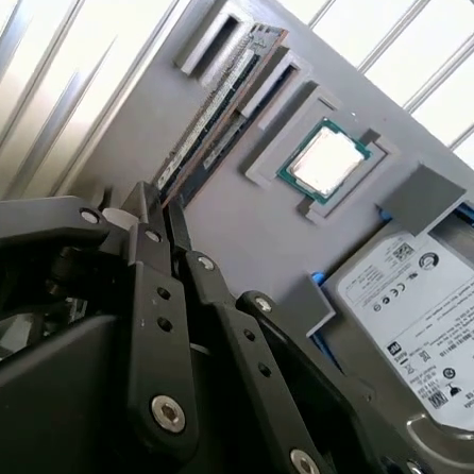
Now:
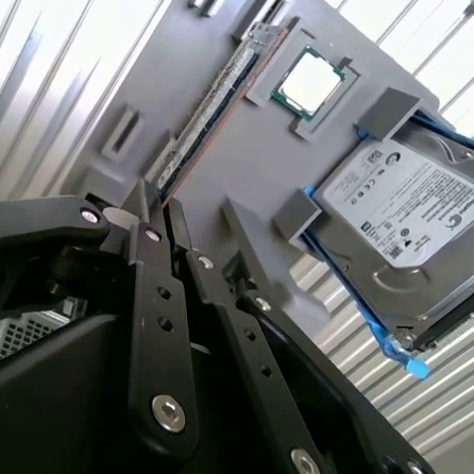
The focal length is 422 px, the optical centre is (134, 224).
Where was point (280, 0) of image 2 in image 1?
[292, 68]
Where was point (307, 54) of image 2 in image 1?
[325, 129]
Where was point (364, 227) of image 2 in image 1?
[391, 349]
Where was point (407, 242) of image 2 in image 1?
[453, 390]
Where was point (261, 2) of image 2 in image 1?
[270, 69]
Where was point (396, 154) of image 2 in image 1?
[433, 256]
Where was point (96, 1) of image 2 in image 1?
[56, 58]
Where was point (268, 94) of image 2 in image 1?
[273, 173]
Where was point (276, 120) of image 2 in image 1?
[282, 199]
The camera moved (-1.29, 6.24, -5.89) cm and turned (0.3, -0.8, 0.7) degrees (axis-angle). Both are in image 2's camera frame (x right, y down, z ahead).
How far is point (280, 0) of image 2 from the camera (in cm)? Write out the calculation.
Same point in image 1: (292, 68)
Lens distortion: small
With the camera's turn undone = (292, 68) rotated by (-0.3, 0.8, -0.7) degrees = (297, 68)
Parallax in y = 68 - 0 = 68 px
Pixels from centre = 68 - 224 = -156 px
Depth = (focal length × move down - pixels from centre × move ahead) / parallax = (422 × 6.24 - (-156) × (-5.89)) / 68 = (2633.28 - 918.84) / 68 = 1714.44 / 68 = 25.2 cm
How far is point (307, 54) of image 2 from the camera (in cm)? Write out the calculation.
Same point in image 1: (325, 129)
Lens distortion: small
With the camera's turn undone = (325, 129) rotated by (-0.3, 0.8, -0.7) degrees = (331, 128)
Parallax in y = 128 - 54 = 74 px
Pixels from centre = 128 - 224 = -96 px
Depth = (focal length × move down - pixels from centre × move ahead) / parallax = (422 × 6.24 - (-96) × (-5.89)) / 74 = (2633.28 - 565.44) / 74 = 2067.84 / 74 = 27.9 cm
